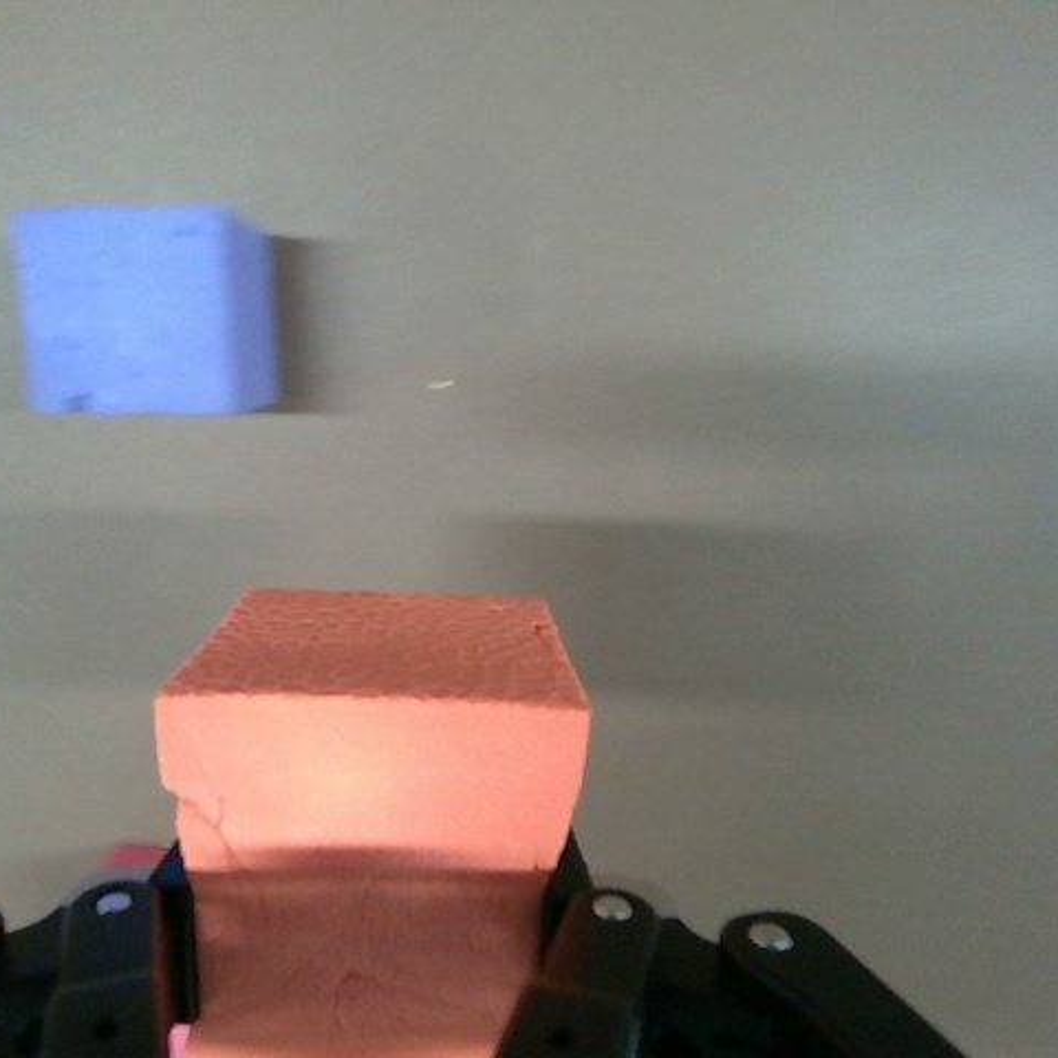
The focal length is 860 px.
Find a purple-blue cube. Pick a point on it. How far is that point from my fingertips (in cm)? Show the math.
Where the fingertips would meet: pixel (385, 861), depth ≈ 16.4 cm
Purple-blue cube: pixel (146, 298), depth ≈ 24.0 cm
Ahead = object depth - fingertip depth = 24.0 - 16.4 = 7.6 cm
Right of the fingertips ≈ -7.2 cm
Down from the fingertips ≈ -13.0 cm
Straight-line distance = √(ahead² + right² + down²) = √(7.6² + (-7.2)² + (-13.0)²) = 16.7 cm
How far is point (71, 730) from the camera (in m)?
0.340
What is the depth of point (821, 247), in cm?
28.9
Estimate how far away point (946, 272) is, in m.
0.289
